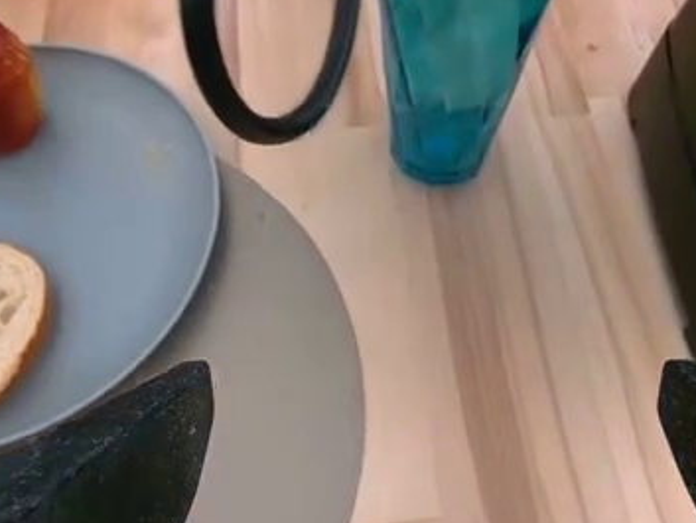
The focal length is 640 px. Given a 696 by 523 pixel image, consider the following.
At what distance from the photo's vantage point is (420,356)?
0.35 m

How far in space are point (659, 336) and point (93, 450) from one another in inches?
13.35

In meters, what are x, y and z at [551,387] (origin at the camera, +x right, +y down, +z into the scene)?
(0.108, 0.067, 0.335)

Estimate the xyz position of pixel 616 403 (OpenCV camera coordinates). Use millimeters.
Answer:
(142, 75, 329)

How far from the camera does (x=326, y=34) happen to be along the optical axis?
45.8 centimetres

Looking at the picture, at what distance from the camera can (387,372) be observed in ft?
1.12

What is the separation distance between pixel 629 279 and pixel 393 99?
0.17 meters

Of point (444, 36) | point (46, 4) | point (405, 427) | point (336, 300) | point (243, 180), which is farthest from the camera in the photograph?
point (46, 4)

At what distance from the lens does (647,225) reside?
0.38 m

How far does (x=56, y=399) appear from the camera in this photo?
1.081 feet

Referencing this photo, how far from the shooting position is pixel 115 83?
428mm

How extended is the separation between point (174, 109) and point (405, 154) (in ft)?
0.49

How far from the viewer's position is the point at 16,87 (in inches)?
14.71

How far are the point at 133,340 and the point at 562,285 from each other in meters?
0.24

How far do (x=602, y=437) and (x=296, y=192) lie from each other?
223 millimetres

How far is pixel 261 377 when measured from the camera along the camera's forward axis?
34.4 centimetres

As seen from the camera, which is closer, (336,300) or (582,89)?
(336,300)

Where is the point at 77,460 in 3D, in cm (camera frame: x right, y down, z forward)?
(-3.0, 2.2, 7.1)

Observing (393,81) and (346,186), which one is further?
(346,186)

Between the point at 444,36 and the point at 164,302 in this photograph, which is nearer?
the point at 444,36

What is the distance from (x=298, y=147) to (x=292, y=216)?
2.04 inches

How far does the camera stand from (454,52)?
0.30 meters

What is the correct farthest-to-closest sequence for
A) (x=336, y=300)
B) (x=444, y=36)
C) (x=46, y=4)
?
(x=46, y=4), (x=336, y=300), (x=444, y=36)
